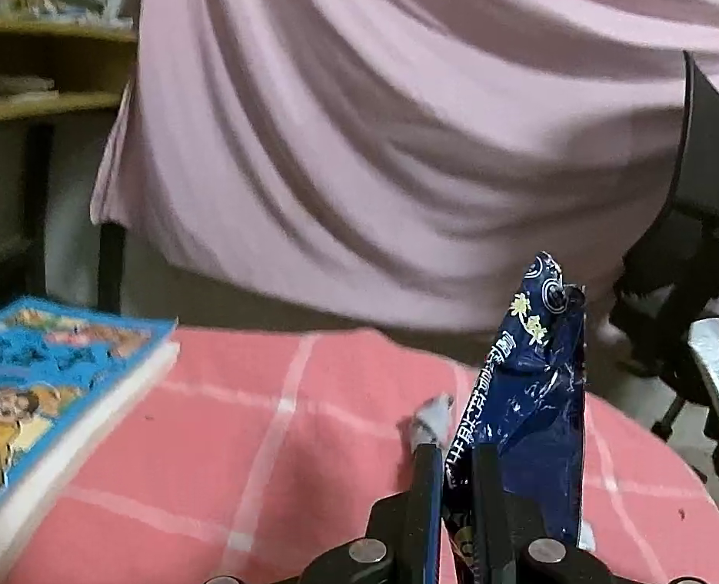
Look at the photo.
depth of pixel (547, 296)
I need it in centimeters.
13.4 centimeters
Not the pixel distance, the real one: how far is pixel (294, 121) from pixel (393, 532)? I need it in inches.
35.8 inches
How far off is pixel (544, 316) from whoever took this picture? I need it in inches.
5.1 inches
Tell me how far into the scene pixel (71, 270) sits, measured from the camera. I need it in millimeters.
1128 millimeters
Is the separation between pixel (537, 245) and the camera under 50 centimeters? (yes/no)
no
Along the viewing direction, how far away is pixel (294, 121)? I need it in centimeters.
89.2 centimeters
